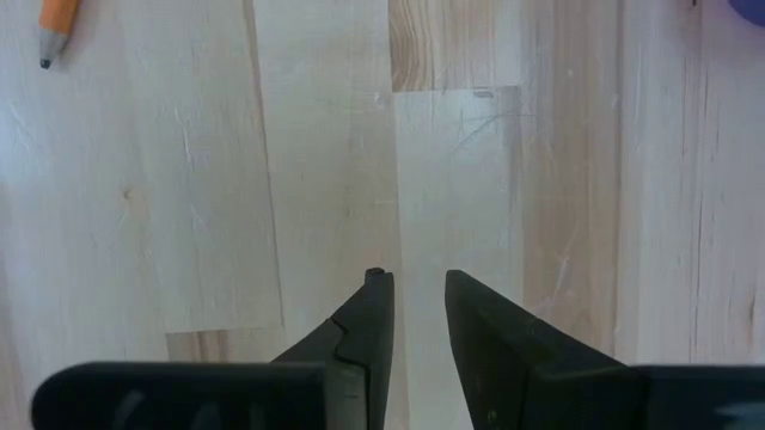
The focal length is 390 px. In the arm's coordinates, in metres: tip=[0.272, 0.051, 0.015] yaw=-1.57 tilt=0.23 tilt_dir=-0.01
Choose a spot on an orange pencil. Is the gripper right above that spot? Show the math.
Orange pencil: pixel (54, 36)
Where the gripper would land: (414, 258)
Error right in the picture ≈ -0.116 m
Error up in the picture ≈ 0.074 m
Picture right, in the arm's axes = (cos(yaw), sin(yaw)) = (cos(-1.57), sin(-1.57)) = (0.001, -1.000)
Picture up, in the arm's axes = (-sin(yaw), cos(yaw)) = (1.000, 0.001)
Move = error right × picture right + error up × picture up = -0.116 × (0.001, -1.000) + 0.074 × (1.000, 0.001) = (0.074, 0.116) m
Goal = tip + move = (0.272, 0.051) + (0.074, 0.116) = (0.346, 0.167) m
Length of the move = √(0.074² + 0.116²) = 0.138 m
Lined up (within 0.02 m)? 0.138 ≥ 0.02, so no
